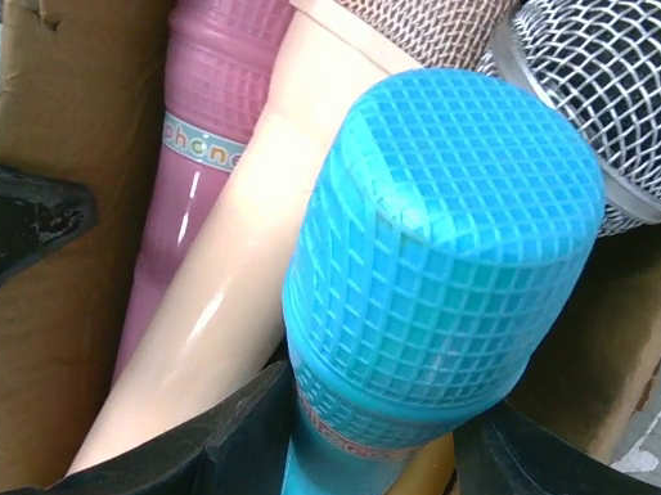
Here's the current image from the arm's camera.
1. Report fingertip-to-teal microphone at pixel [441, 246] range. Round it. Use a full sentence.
Distance from the claw tips to the teal microphone at pixel [441, 246] is estimated at 8 cm.
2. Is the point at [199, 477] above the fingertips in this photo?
No.
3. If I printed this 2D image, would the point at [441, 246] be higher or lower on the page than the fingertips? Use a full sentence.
In the 2D image, the point at [441, 246] appears higher than the fingertips.
